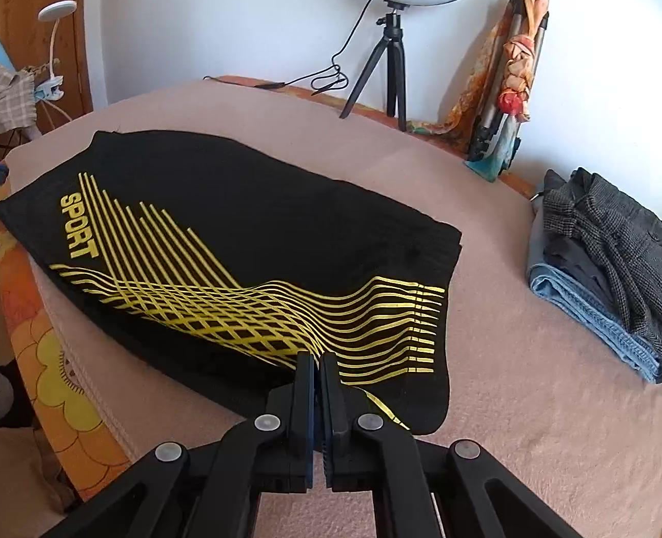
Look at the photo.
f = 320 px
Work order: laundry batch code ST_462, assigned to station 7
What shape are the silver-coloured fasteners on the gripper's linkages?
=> Round
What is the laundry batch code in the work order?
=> ST_462
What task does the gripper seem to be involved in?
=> Folding clothes
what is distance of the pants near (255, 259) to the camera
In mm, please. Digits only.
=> 206
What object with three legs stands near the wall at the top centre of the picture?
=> A black tripod
